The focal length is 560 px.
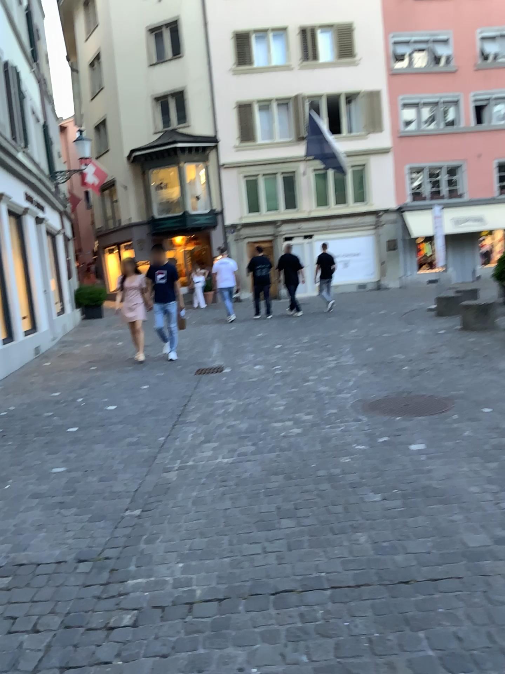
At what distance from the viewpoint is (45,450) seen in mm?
4270

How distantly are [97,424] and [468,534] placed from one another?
334 cm

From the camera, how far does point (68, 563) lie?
257 centimetres

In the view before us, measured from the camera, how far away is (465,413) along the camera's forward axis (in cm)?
422

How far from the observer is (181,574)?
2375 millimetres

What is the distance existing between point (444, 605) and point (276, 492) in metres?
1.26

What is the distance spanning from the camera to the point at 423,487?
2.96 meters

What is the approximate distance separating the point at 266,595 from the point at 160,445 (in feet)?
7.21

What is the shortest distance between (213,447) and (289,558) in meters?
1.71

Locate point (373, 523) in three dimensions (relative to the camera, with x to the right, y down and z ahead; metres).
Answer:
(0.57, 0.90, 2.61)

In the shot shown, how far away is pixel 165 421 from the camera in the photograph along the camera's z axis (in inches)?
190

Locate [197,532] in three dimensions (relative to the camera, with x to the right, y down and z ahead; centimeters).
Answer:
(-26, 98, 274)

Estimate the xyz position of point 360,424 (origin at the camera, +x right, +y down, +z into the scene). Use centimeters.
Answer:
(82, 71, 422)

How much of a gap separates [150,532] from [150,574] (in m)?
0.40

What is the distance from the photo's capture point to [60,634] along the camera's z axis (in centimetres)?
208

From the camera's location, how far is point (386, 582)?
7.02 ft

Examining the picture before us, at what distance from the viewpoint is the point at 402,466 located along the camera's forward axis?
3289 mm
